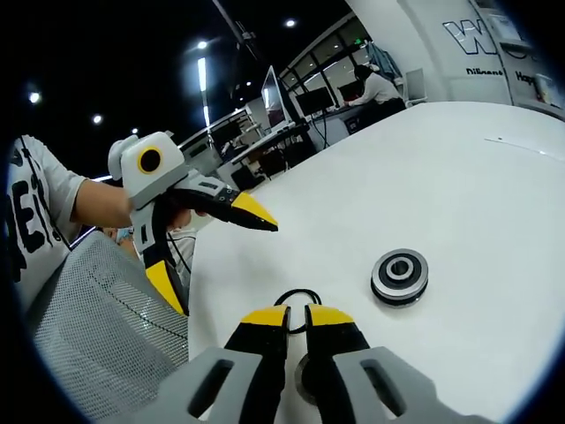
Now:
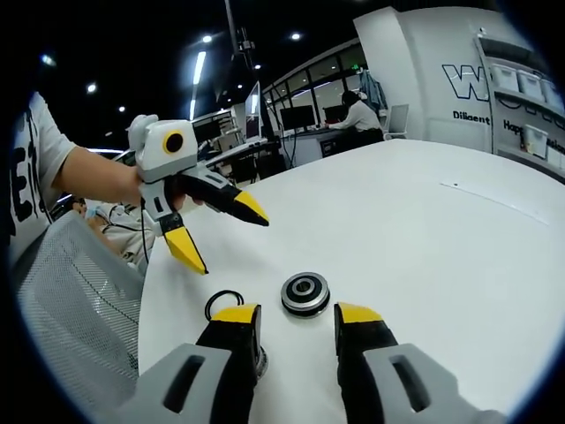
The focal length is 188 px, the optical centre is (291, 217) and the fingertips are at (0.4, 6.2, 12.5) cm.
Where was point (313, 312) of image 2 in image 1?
[410, 300]
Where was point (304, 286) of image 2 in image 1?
[399, 268]
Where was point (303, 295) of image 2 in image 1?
[400, 279]
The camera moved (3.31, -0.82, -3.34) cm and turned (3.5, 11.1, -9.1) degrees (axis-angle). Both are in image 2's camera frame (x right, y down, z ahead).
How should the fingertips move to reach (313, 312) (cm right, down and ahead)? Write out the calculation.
Match in image 1: (410, 300)
Lens distortion: too large to triangulate
Depth by eye ≈ 14.3 cm
Right of the camera ≈ 1.9 cm
Down from the camera ≈ 8.0 cm
From the fingertips = (right, down, depth) - fingertips = (1.9, 8.0, 14.3) - (0.4, 6.2, 12.5) = (1.5, 1.8, 1.8) cm
If I closed now, would that point be between the fingertips? no
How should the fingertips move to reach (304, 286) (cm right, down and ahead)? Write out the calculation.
Match in image 1: (399, 268)
Lens distortion: too large to triangulate
Depth by eye ≈ 15.8 cm
Right of the camera ≈ 1.2 cm
Down from the camera ≈ 6.1 cm
From the fingertips = (right, down, depth) - fingertips = (1.2, 6.1, 15.8) - (0.4, 6.2, 12.5) = (0.8, -0.1, 3.3) cm
If I closed now, would that point be between the fingertips? no
